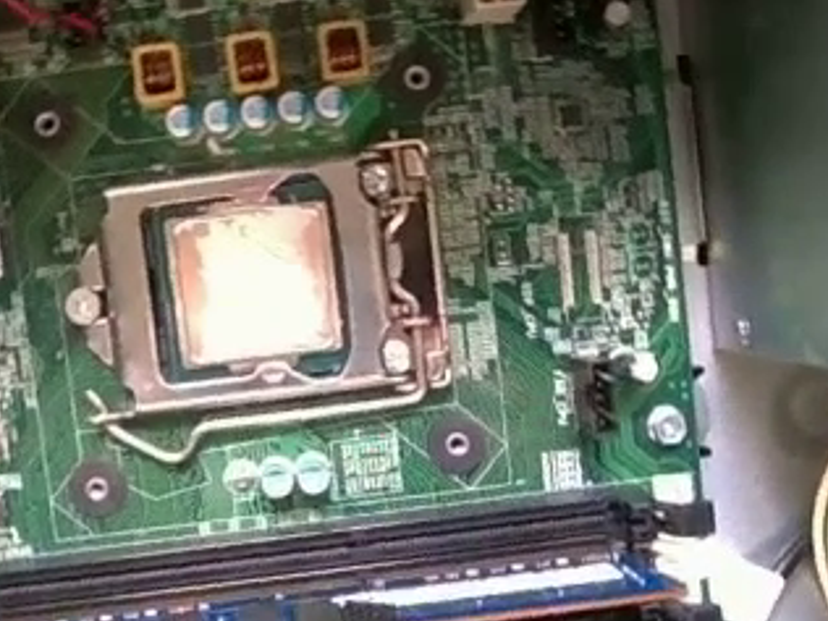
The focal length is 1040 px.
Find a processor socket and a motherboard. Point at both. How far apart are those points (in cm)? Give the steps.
Processor socket: pixel (268, 294), depth ≈ 20.7 cm
Motherboard: pixel (121, 127), depth ≈ 20.9 cm
Offset in the image plane ≈ 4.5 cm
Depth offset = 20.9 − 20.7 = 0.2 cm
Straight-line distance = √(offset in the image plane² + depth offset²) = √(4.5² + 0.2²) = 4.5 cm
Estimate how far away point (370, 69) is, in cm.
20.8
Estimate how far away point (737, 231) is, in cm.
20.5
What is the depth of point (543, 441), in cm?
21.5
